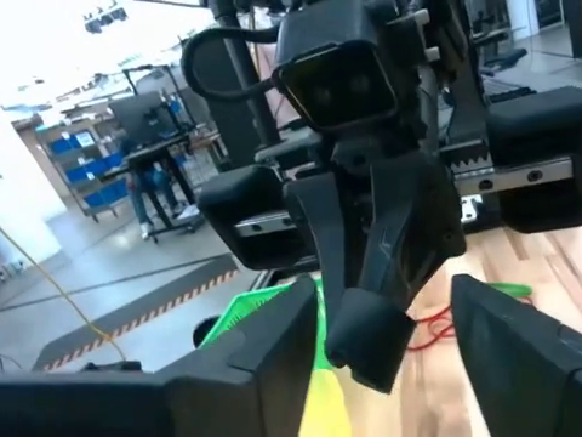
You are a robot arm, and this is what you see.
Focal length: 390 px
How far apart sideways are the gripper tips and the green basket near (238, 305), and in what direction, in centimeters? Close to 15.5 centimeters left.
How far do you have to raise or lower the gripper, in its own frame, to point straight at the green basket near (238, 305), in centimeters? It's 21.7 centimeters down.
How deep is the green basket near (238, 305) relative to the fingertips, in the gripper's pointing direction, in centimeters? Close to 34.0 centimeters.
